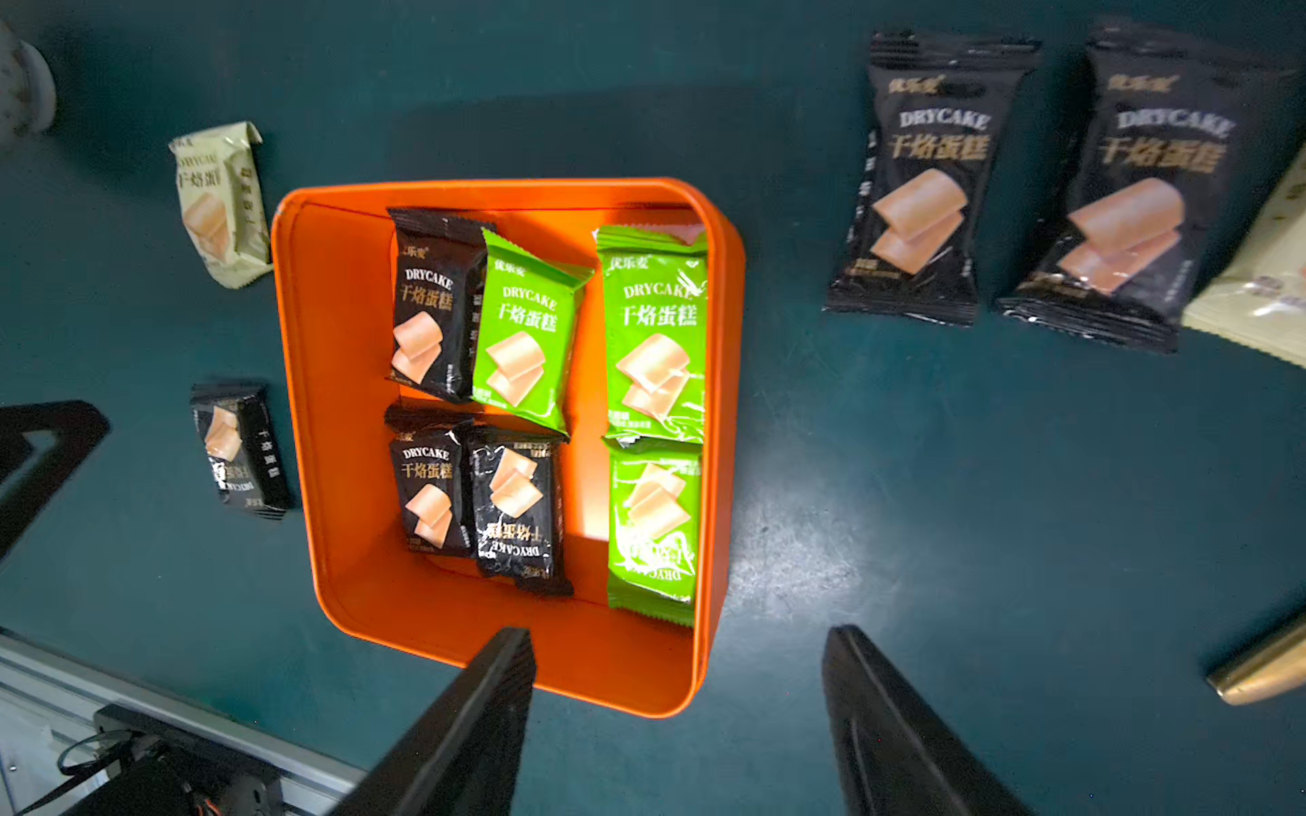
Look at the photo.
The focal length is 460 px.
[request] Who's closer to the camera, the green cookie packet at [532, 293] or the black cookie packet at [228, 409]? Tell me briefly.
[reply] The green cookie packet, it seems.
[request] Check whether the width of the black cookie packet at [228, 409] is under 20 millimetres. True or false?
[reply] False
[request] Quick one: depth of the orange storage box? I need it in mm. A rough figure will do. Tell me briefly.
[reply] Close to 207 millimetres.
